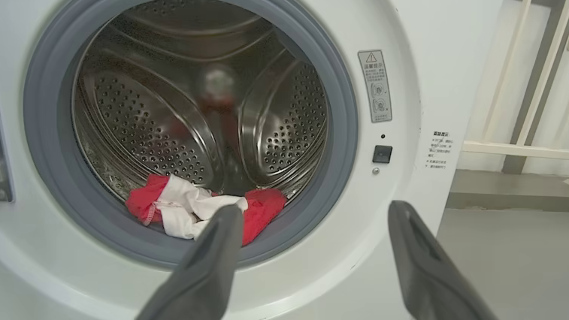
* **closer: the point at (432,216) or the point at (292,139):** The point at (432,216)
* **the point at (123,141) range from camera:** 28.5 in
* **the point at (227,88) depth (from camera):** 28.0 in
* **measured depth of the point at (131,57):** 26.0 in
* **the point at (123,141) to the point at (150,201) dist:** 12.2 in
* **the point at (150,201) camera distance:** 18.2 in
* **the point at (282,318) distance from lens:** 18.5 in
